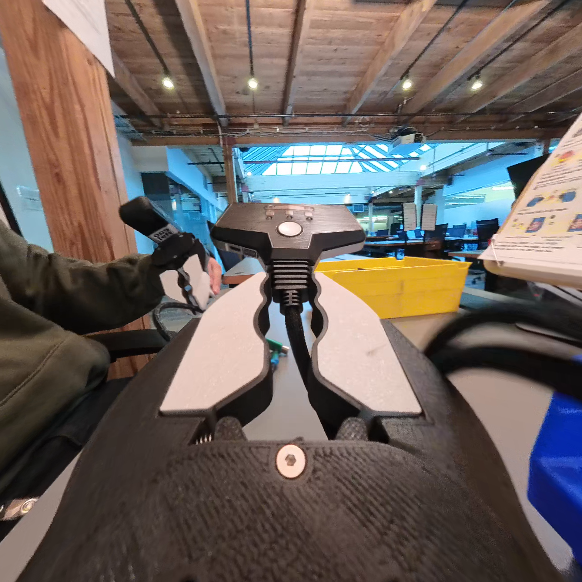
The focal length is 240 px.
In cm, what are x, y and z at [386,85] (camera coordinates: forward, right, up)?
(424.7, 165.8, 357.2)

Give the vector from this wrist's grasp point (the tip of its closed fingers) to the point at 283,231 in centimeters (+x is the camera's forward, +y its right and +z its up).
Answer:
(0.0, -0.4, 2.8)

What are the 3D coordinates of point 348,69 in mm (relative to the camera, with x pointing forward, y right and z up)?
(3789, 887, 3441)

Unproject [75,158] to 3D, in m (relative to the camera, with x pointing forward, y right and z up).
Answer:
(0.725, -0.639, 0.395)

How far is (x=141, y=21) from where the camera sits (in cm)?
278.2

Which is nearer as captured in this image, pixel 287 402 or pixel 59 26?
pixel 287 402

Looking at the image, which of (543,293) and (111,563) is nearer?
(111,563)

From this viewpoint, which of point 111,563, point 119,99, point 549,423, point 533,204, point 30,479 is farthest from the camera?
point 119,99

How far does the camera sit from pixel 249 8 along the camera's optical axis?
2690 millimetres

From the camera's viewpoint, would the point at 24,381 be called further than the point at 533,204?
No

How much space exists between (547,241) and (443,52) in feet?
16.621

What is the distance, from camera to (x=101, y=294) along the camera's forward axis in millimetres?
409

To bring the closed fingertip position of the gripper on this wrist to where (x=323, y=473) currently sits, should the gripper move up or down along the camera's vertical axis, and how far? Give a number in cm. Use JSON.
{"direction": "down", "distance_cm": 4.4}

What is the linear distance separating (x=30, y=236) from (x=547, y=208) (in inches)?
159.70

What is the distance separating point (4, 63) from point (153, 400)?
4.582 metres

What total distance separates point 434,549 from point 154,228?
1.364 ft

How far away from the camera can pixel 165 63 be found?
347.2 centimetres

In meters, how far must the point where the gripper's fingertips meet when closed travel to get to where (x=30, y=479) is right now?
0.271

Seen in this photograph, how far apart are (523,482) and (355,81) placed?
213.37 inches

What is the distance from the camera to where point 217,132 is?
482.4cm

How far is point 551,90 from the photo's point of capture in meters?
4.472

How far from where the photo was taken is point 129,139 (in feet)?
15.303

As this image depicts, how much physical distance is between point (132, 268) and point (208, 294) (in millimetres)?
184

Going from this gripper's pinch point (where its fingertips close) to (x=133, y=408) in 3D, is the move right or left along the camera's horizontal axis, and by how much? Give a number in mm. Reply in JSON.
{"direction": "left", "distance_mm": 41}

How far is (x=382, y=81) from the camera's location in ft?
13.549

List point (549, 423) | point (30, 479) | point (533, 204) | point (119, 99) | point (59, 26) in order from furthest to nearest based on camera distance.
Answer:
point (119, 99) > point (59, 26) > point (533, 204) > point (30, 479) > point (549, 423)

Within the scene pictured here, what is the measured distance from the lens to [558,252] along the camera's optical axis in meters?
0.348
